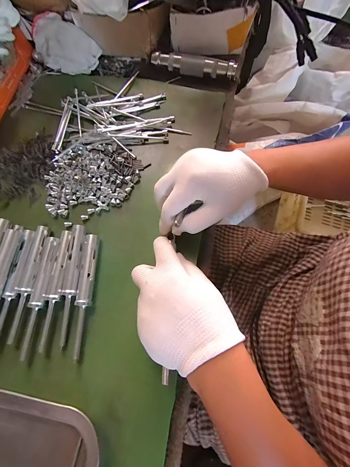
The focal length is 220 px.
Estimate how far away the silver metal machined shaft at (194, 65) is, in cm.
36.5
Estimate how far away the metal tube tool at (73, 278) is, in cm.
27.3
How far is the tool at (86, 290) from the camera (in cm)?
27.1
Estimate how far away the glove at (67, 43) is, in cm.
36.5
